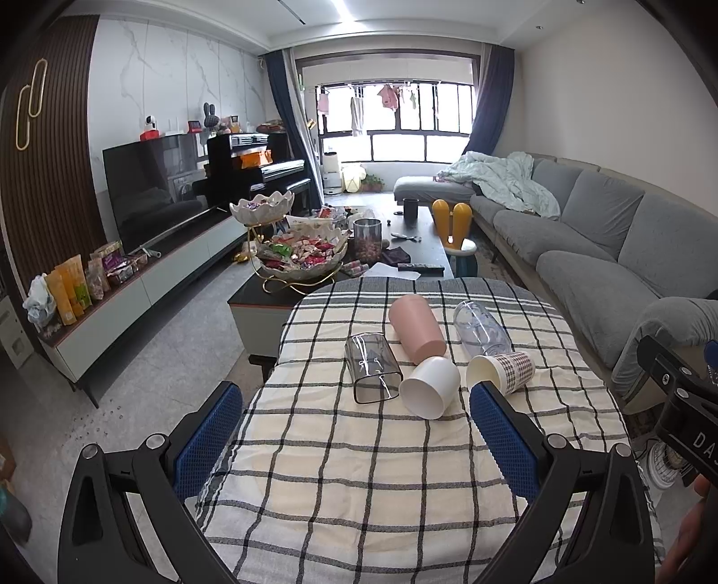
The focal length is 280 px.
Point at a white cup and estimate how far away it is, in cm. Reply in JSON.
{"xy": [430, 389], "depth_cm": 31.2}
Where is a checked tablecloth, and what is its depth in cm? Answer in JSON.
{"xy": [359, 485], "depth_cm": 26.5}
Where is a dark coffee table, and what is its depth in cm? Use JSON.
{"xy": [287, 292], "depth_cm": 82.7}
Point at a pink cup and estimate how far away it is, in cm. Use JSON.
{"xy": [416, 328], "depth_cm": 41.8}
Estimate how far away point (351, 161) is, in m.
4.41
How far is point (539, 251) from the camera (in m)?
1.13
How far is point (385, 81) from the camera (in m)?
3.10
